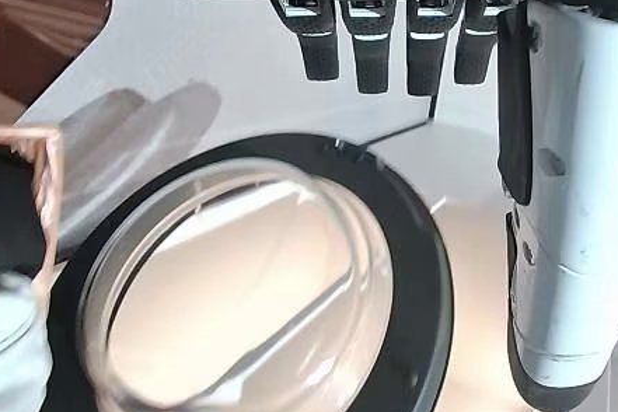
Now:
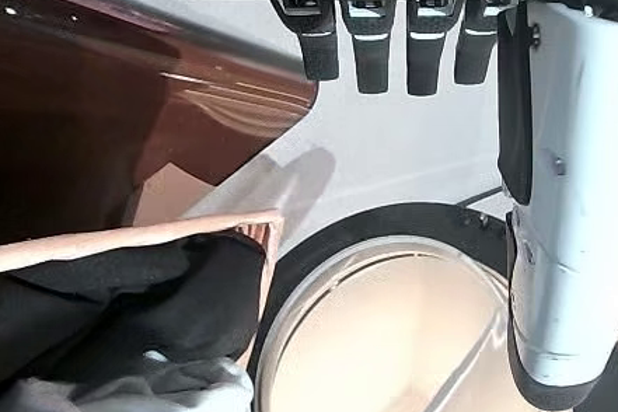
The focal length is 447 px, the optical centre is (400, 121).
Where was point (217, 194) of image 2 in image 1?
[76, 131]
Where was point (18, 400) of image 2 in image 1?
out of view
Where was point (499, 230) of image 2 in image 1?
[353, 153]
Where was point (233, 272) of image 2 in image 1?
out of view
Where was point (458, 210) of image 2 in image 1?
[318, 137]
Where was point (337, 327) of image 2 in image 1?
[194, 252]
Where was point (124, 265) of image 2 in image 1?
out of view
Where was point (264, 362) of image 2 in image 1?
[93, 284]
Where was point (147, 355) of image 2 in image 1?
out of view
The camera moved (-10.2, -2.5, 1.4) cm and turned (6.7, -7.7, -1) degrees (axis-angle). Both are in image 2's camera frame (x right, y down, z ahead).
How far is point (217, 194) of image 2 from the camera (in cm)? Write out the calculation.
Same point in image 1: (76, 131)
Lens distortion: small
With the camera's turn undone = (76, 131) rotated by (-6.7, 7.7, 1) degrees = (157, 176)
Shift in x = 157 - 217 = -60 px
Pixels from centre = 157 - 400 = -243 px
Depth = (focal length * move right - pixels from centre * move ahead) / shift = (447 * (-10.2) - (-243) * 1.4) / (-60) = (-4559.4 - (-340.2)) / (-60) = -4219.2 / (-60) = 70.3 cm
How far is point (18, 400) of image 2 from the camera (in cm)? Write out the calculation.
Same point in image 1: out of view, so can't triangulate
Depth by eye: about 19.7 cm
